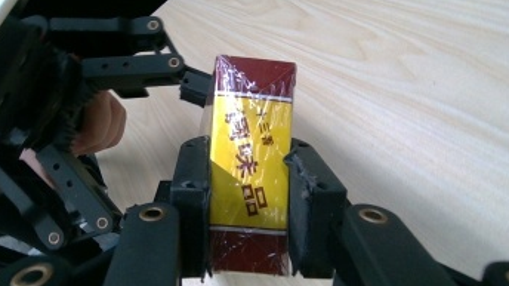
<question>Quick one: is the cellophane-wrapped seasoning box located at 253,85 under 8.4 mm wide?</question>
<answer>no</answer>
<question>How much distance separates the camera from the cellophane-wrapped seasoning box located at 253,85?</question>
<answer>94 mm</answer>
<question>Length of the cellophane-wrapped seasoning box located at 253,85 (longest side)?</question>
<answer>60 mm</answer>
